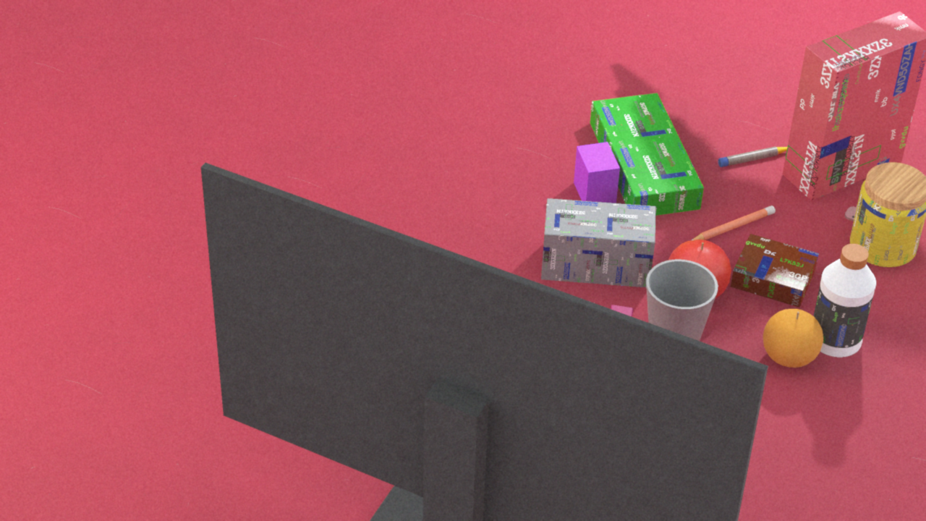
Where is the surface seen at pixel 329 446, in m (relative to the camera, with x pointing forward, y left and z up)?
(1.942, 0.137, -0.191)

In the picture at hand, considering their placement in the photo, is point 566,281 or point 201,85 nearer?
point 566,281

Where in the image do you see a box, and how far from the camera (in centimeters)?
(598, 242), 225.1 centimeters

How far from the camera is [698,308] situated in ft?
7.030

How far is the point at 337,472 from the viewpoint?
207.0cm

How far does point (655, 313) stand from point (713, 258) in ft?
0.392

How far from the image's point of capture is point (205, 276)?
90.15 inches

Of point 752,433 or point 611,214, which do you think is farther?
point 611,214

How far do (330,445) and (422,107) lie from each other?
72.2 cm

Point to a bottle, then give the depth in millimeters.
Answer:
(845, 302), 2157 millimeters

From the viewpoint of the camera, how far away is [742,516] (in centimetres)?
204.0

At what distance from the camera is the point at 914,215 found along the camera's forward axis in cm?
227.1

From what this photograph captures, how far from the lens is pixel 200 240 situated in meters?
2.336

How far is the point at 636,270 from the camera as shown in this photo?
2.277 metres

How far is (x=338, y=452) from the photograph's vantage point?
6.369ft

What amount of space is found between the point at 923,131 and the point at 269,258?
3.596ft

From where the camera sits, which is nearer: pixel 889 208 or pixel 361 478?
pixel 361 478

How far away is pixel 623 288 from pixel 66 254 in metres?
0.680

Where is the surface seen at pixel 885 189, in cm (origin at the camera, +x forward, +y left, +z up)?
(227.3, -50.7, 8.6)
